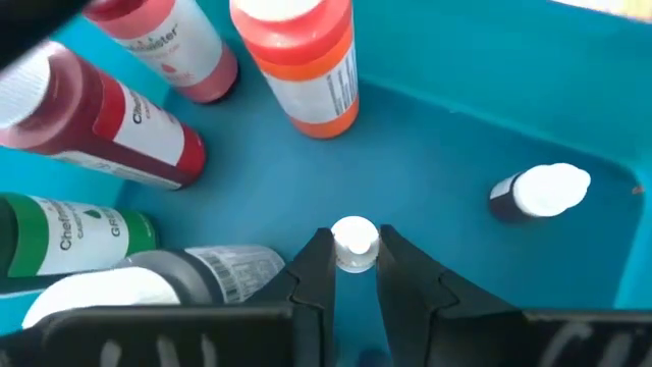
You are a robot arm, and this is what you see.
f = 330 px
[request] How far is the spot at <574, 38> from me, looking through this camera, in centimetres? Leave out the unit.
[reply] 10.9
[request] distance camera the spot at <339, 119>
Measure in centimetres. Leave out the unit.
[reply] 14.7
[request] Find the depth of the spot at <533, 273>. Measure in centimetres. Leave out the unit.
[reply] 14.6
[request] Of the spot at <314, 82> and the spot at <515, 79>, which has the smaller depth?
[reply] spot at <314, 82>
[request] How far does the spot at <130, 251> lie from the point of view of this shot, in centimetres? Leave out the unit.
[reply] 14.0
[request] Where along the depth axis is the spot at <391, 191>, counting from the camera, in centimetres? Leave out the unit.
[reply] 16.1
